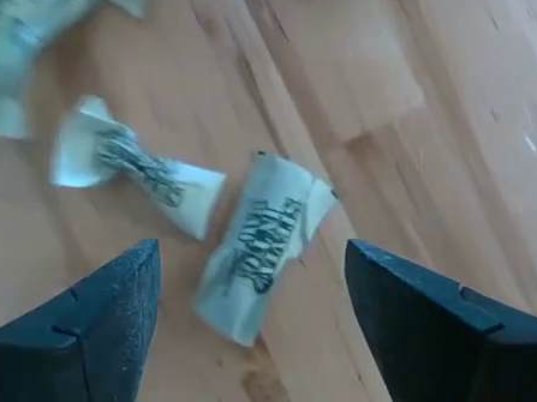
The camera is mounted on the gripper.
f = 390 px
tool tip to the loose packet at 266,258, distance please Roughly 1.7 cm.
